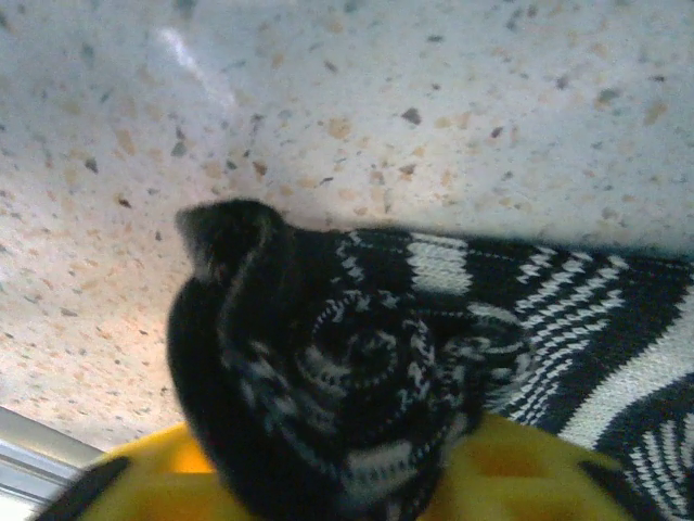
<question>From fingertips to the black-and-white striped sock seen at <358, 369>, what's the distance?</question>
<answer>Approximately 1.2 inches</answer>
